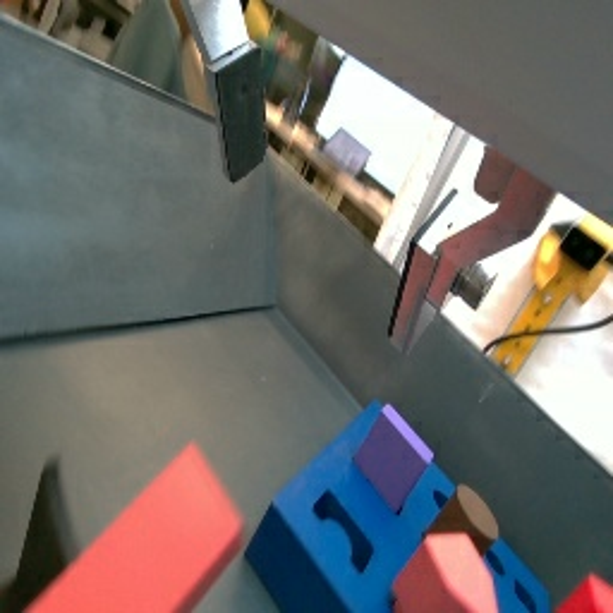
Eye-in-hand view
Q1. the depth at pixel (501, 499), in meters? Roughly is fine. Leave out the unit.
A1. 0.46

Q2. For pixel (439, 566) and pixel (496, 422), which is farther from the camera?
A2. pixel (496, 422)

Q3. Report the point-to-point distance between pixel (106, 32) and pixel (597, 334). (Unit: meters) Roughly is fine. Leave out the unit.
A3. 2.39

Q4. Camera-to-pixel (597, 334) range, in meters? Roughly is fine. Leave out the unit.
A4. 0.52

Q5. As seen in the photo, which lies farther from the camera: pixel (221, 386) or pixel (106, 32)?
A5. pixel (106, 32)

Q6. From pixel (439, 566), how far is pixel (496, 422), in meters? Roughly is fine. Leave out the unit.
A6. 0.29

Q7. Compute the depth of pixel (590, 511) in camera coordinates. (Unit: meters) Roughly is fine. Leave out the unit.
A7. 0.43

